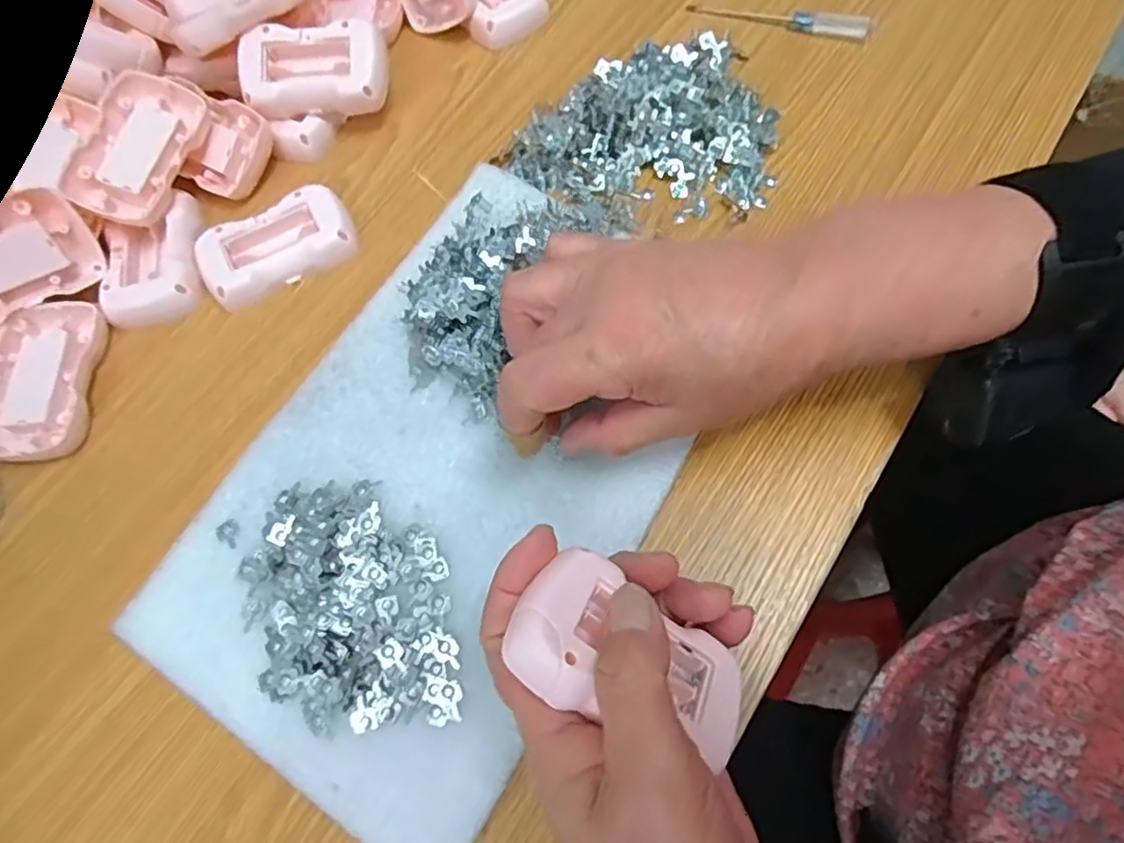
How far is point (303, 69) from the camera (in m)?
0.377
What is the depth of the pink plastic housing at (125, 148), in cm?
37.1
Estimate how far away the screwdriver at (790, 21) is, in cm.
42.2
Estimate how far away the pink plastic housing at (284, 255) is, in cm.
36.4
